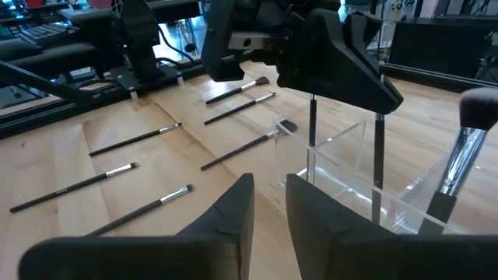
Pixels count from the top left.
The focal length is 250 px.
<question>Reading the camera's view from left to right, is the gripper reached after the silver ferrule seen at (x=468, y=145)?</question>
<answer>No.</answer>
<question>Moving sideways at a steady speed, the silver ferrule would exit the picture slowest by heading which way, left or right?</question>
<answer>Left.</answer>
